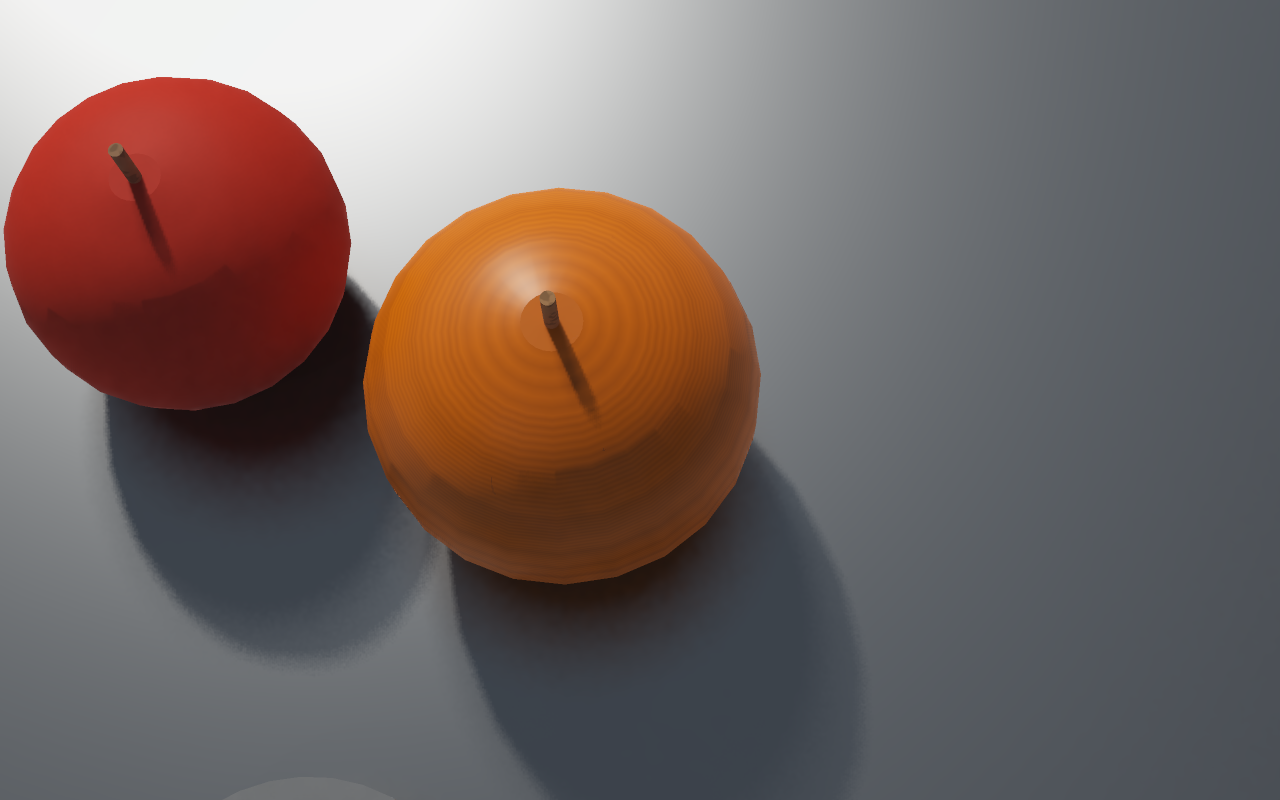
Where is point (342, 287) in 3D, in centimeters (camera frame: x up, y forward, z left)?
(2.1, 30.0, 5.6)

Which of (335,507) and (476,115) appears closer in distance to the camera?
(335,507)

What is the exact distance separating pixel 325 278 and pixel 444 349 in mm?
44

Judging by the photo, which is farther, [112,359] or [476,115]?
[476,115]

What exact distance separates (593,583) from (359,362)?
6.6cm

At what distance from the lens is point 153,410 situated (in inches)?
12.61

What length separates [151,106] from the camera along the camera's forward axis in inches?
11.03

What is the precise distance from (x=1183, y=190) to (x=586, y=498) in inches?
6.12

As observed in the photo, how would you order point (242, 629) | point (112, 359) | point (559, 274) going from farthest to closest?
1. point (242, 629)
2. point (112, 359)
3. point (559, 274)

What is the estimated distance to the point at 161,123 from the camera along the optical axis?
27.8 cm

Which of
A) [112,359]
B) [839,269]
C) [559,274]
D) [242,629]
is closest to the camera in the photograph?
[559,274]

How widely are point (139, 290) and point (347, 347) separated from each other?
0.059m

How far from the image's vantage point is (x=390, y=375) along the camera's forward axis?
0.870 feet

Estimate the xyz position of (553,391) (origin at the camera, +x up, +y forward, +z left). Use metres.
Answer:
(0.001, 0.253, 0.014)

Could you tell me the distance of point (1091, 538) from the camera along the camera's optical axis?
0.310 metres

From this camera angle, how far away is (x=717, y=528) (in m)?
0.311

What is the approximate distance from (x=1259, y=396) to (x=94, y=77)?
25.3 centimetres

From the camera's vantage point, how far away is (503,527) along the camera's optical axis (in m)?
0.262

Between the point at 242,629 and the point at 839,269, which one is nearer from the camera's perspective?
the point at 242,629

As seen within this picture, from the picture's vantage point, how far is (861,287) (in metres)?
0.327

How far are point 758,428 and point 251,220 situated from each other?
10.7cm

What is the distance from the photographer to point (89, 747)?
11.80 inches

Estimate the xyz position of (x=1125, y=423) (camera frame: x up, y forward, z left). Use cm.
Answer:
(-0.5, 31.7, -9.7)
